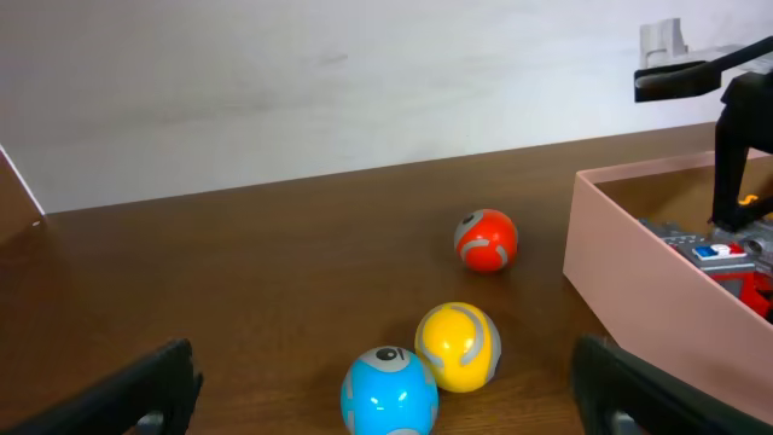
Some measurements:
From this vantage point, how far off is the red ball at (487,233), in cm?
Roughly 34.8 cm.
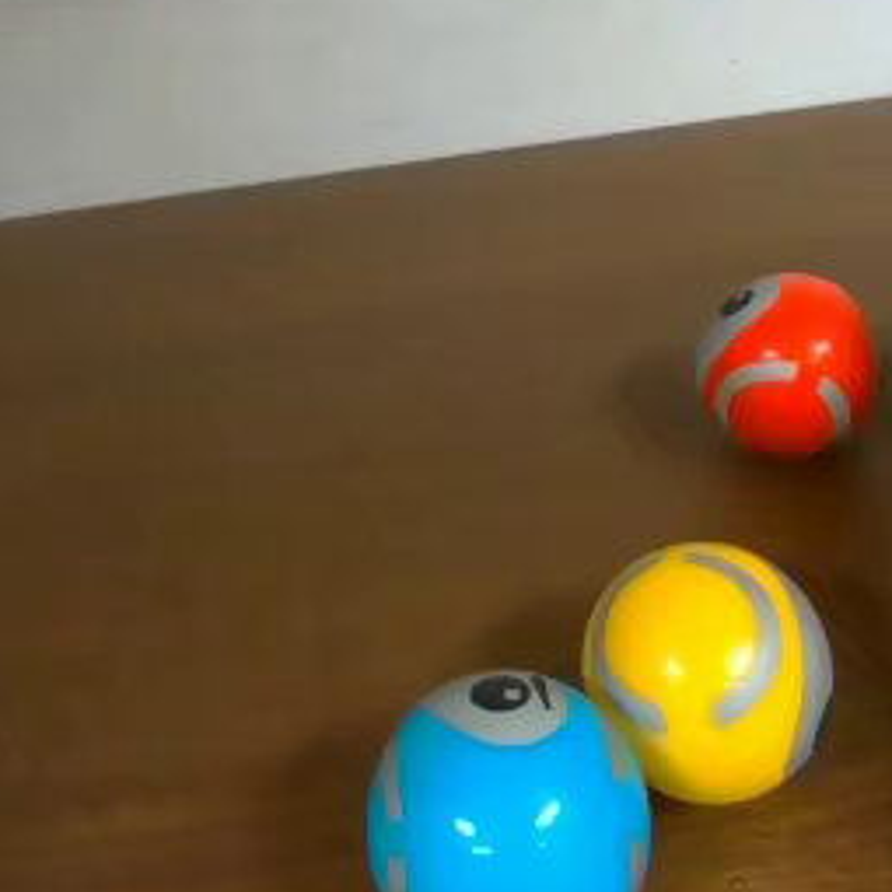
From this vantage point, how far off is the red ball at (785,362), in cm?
Roughly 34.9 cm.
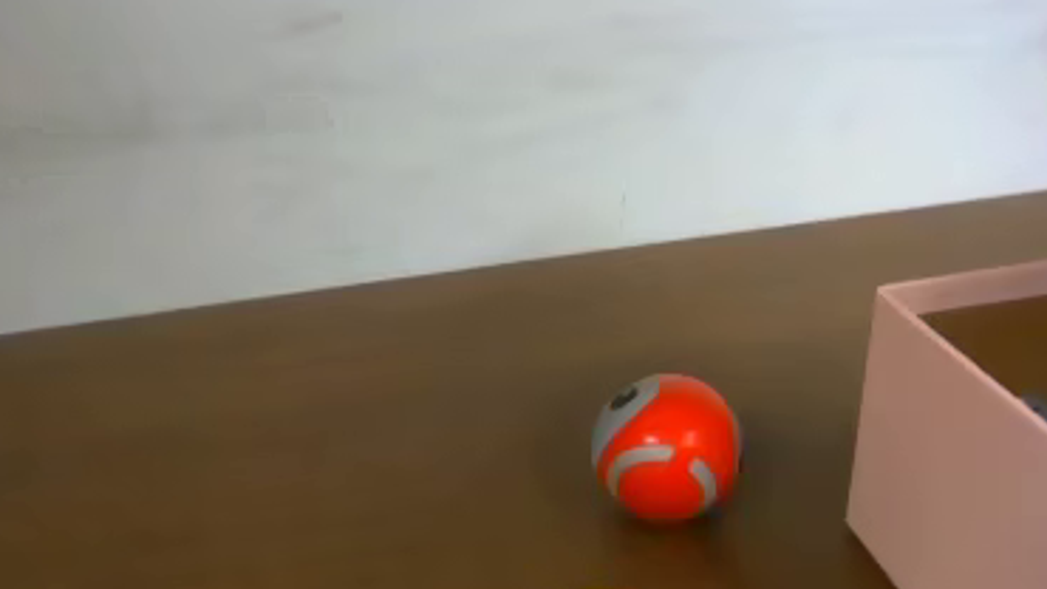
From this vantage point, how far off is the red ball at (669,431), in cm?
Roughly 34.8 cm.
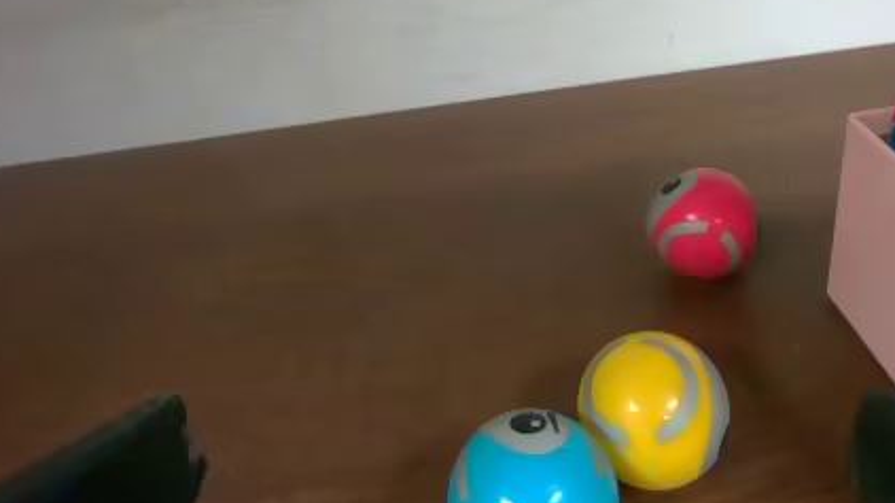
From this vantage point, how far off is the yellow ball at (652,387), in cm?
Roughly 25.0 cm.
